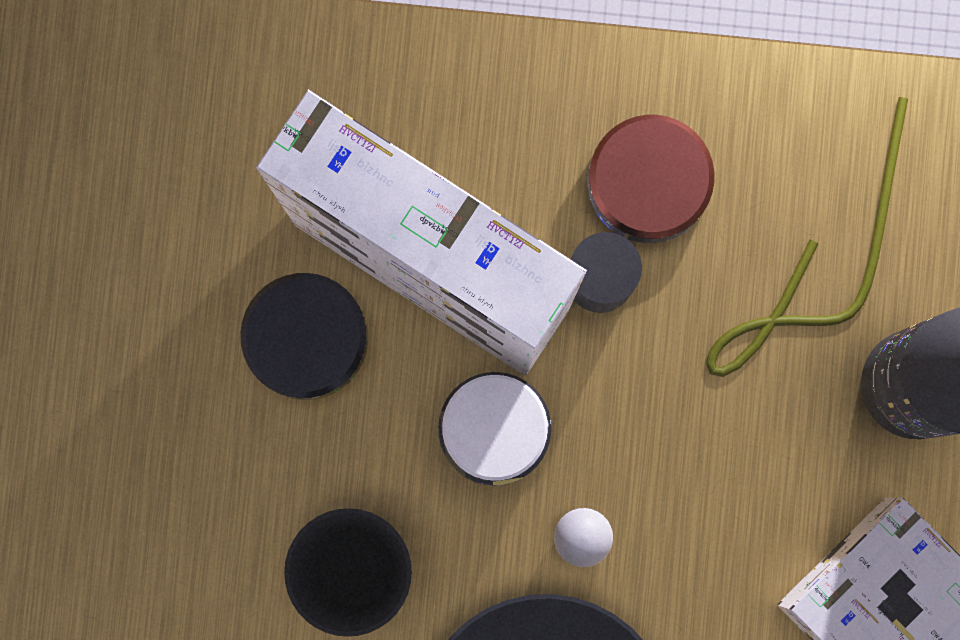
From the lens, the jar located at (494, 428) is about 1.44 metres away.
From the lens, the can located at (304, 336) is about 1.54 metres away.
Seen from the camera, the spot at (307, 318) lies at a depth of 1.54 metres.
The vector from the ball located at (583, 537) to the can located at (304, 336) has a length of 0.23 metres.
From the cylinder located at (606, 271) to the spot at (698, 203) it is 0.09 metres.
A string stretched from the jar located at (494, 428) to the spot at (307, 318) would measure 0.17 metres.
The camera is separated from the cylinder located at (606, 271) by 1.50 metres.
